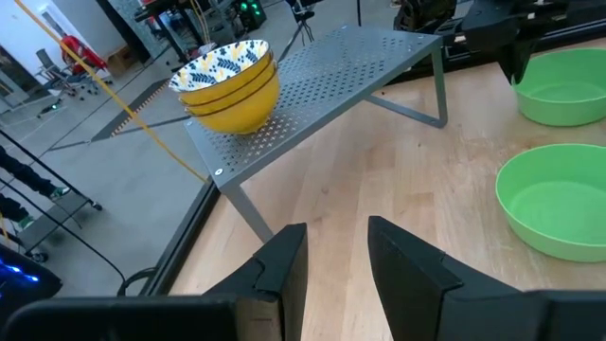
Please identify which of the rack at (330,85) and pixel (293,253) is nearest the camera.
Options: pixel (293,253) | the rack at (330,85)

pixel (293,253)

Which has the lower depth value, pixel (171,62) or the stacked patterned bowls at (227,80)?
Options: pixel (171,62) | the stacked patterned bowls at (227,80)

the stacked patterned bowls at (227,80)

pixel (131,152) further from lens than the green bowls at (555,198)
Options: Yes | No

Yes

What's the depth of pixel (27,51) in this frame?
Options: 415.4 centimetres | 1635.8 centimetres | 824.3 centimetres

415.4 centimetres

